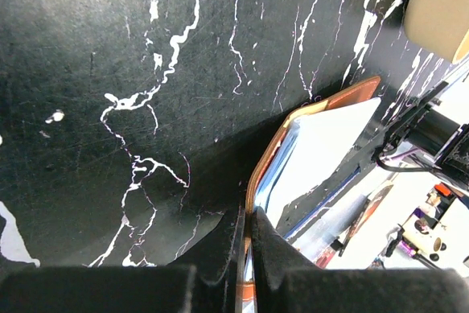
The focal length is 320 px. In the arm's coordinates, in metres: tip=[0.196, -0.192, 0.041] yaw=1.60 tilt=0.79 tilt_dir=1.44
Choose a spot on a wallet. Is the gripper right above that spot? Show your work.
Wallet: pixel (358, 93)
Going straight down, the gripper lands at: (211, 175)
Offset right in the picture ≈ 0.118 m
Offset up in the picture ≈ -0.014 m (measured in the arm's xy plane; from this camera angle, the point appears above the landing spot)
Picture right, in the arm's axes = (cos(yaw), sin(yaw)) = (cos(1.60), sin(1.60)) = (-0.029, 1.000)
Picture up, in the arm's axes = (-sin(yaw), cos(yaw)) = (-1.000, -0.029)
Move = offset right × picture right + offset up × picture up = 0.118 × (-0.029, 1.000) + (-0.014) × (-1.000, -0.029) = (0.011, 0.118) m
New position = tip + move = (0.196, -0.192) + (0.011, 0.118) = (0.207, -0.074) m
Distance to move = √(0.011² + 0.118²) = 0.119 m
Lined up (within 0.02 m)? 0.119 ≥ 0.02, so no
